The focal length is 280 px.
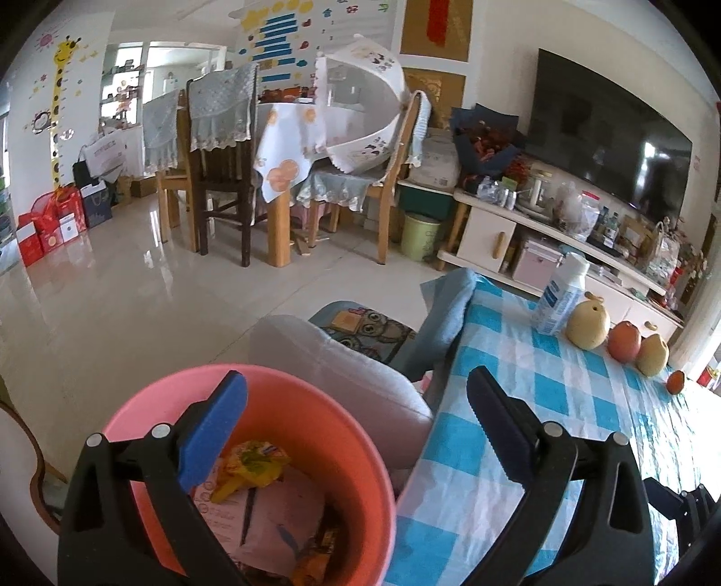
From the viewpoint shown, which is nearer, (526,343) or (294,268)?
(526,343)

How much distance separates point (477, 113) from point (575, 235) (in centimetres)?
82.1

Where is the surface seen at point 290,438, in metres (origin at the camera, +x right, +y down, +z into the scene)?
(-0.059, 0.129, 0.220)

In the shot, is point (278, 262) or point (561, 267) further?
point (278, 262)

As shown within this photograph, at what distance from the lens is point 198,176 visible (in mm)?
1123

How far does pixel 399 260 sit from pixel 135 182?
301.1 centimetres

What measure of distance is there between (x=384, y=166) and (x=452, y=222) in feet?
1.581

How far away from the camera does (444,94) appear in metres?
1.224

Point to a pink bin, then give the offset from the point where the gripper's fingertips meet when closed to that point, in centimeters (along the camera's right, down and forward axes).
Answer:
(325, 442), offset (-2.5, 8.3, 6.6)

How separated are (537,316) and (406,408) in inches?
11.30

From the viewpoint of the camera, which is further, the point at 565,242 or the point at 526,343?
the point at 565,242

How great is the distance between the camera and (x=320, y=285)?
4.039 ft

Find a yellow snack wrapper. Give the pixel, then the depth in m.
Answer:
(253, 464), 0.199 m

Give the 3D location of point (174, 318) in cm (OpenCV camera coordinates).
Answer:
(-73.1, 9.8, 93.4)

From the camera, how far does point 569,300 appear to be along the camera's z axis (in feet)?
1.063

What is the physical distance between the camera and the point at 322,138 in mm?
962

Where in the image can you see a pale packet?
(280, 519)

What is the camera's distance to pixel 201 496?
18.0 cm

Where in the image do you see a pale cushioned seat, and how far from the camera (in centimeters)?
(338,361), 27.0 centimeters

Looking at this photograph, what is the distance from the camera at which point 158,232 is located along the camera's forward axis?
1.587 meters

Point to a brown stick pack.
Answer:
(316, 555)

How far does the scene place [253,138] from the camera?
2.918ft
